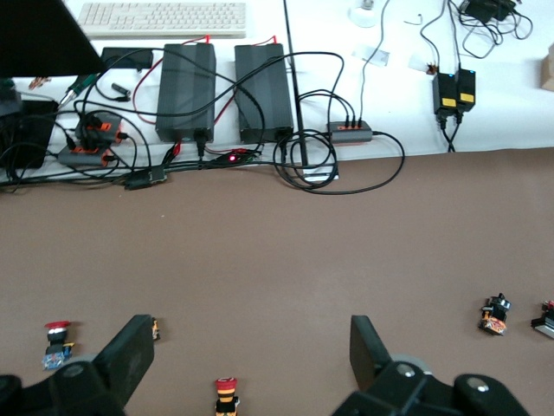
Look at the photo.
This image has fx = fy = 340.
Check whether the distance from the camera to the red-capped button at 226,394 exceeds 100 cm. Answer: no
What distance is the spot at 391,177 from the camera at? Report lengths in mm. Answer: 756 mm
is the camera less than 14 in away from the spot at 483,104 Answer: no
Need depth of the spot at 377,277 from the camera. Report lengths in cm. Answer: 67.7 cm
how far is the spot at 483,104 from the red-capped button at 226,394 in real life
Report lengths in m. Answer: 0.892 m
